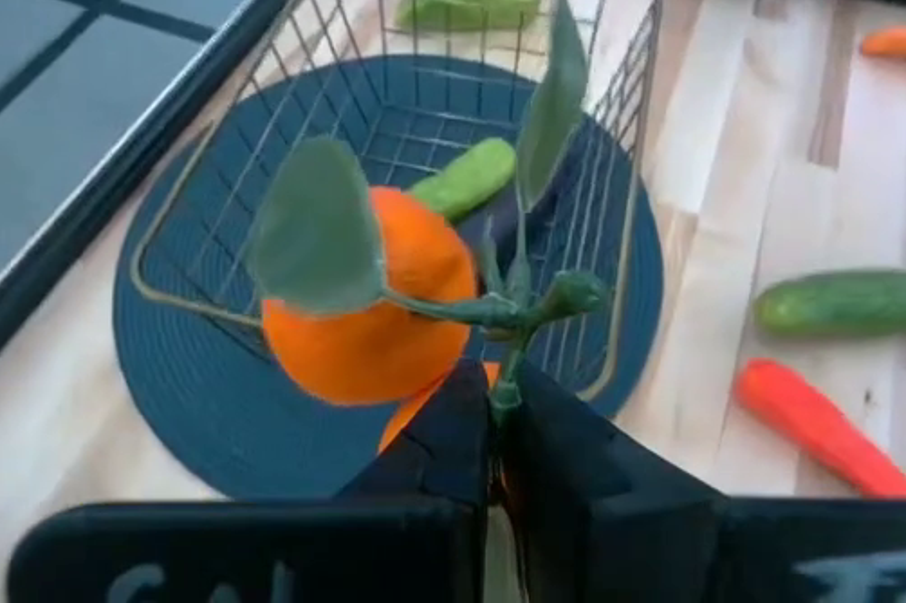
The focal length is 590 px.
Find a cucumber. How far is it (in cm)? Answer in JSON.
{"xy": [856, 302], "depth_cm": 34.2}
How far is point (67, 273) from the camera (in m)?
0.415
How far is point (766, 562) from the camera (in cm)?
3.6
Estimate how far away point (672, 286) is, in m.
0.394
